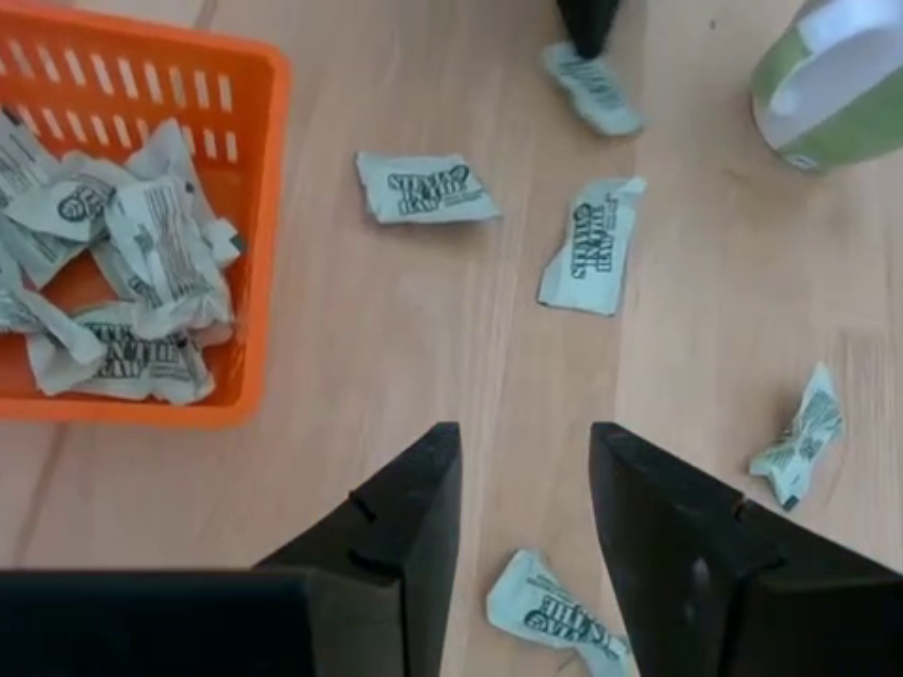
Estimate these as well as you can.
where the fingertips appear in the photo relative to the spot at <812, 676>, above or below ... above
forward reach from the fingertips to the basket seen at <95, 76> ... 4.1 inches
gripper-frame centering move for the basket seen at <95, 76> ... 4.8 inches left and 2.7 inches up
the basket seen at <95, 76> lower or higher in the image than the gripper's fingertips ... higher
